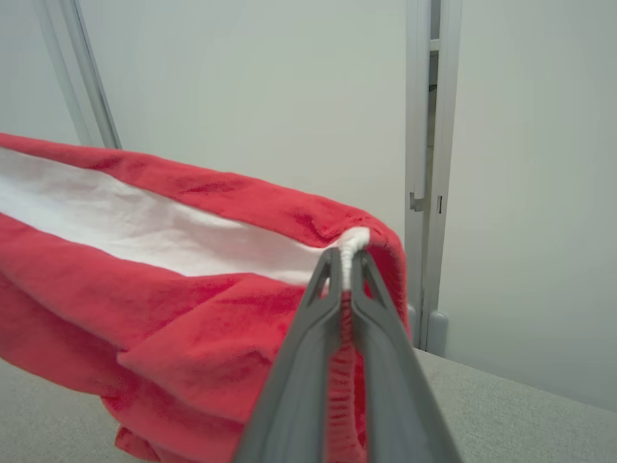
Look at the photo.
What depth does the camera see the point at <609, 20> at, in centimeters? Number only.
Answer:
37.0
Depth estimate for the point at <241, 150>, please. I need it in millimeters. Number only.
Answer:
822
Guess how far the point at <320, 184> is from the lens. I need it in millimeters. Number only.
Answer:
727
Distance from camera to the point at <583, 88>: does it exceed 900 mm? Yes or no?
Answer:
no
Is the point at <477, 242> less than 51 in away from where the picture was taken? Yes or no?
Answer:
yes
